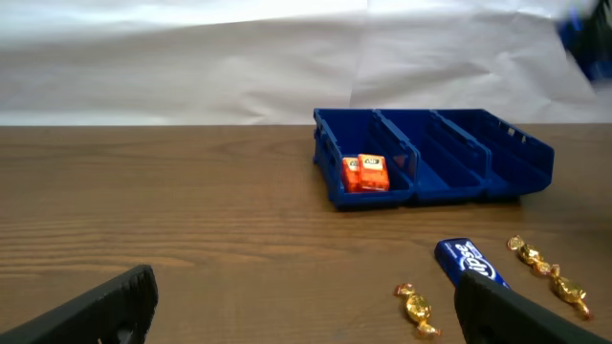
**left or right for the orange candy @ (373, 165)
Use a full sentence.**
The side of the gripper that the orange candy @ (373, 165) is on is the right.

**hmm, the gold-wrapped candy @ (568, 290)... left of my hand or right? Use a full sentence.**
Aligning the TCP with the gold-wrapped candy @ (568, 290) requires a shift to the right.

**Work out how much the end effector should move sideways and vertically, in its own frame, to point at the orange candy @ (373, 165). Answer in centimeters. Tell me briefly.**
It's 8 cm right and 10 cm down.

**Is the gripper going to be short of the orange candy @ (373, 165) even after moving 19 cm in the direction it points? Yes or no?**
Yes.

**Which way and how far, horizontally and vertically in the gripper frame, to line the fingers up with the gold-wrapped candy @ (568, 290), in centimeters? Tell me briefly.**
The gripper should go 25 cm right and 16 cm down.

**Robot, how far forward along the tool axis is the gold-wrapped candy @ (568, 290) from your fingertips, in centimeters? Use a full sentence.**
Along the tool axis, the gold-wrapped candy @ (568, 290) sits beyond the tool tip by 16 cm.

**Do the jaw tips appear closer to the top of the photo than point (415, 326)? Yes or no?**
Yes.

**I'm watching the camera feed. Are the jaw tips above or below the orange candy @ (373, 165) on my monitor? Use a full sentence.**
In the image, the jaw tips are below the orange candy @ (373, 165).

